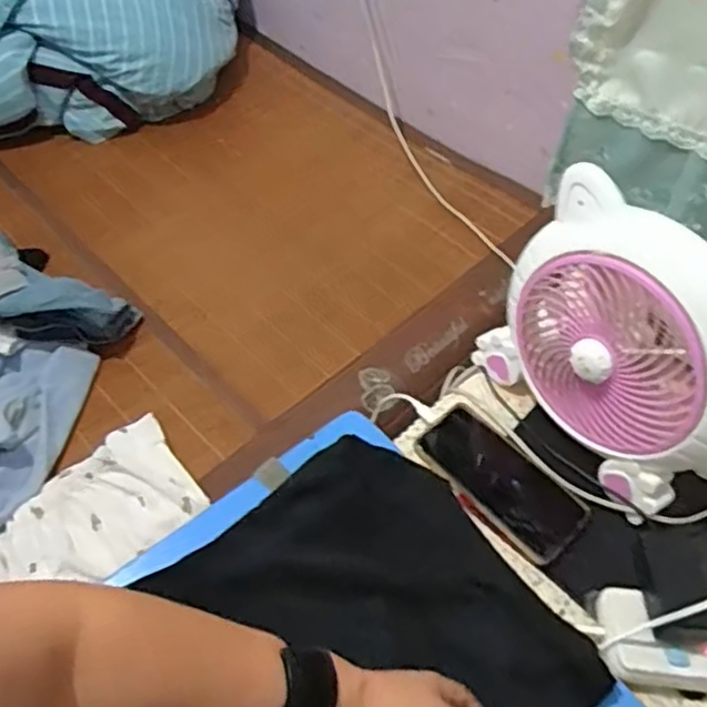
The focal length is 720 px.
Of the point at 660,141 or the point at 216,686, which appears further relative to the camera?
the point at 660,141

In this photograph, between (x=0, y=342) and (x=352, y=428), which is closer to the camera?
(x=352, y=428)

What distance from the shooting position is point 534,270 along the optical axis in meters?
0.672

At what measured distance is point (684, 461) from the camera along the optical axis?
2.085ft

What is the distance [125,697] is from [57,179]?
120.1 centimetres

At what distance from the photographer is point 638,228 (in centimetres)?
59.1

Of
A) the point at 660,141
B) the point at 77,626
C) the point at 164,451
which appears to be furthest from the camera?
the point at 164,451

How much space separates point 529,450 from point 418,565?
0.174 m

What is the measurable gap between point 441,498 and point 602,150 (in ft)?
1.423

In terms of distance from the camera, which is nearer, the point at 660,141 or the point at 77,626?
the point at 77,626

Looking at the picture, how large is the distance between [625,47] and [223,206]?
0.842 meters

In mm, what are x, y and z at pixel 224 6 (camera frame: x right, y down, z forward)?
(-275, -741, 1461)

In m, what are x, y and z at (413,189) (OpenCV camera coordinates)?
(0.117, -0.323, 1.386)

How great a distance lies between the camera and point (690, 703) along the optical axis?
61.5cm

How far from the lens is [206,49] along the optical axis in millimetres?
1438

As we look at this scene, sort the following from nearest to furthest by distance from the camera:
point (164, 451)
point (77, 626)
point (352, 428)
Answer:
point (77, 626), point (352, 428), point (164, 451)

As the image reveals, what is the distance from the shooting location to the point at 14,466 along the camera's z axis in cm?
96.5

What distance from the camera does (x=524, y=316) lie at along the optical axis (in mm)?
702

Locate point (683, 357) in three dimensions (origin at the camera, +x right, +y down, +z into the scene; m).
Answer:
(0.266, 0.002, 0.591)

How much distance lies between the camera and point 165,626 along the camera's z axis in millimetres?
389

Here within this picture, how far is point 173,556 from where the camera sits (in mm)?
611

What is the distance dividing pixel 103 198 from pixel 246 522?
0.922 metres

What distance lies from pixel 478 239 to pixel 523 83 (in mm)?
315
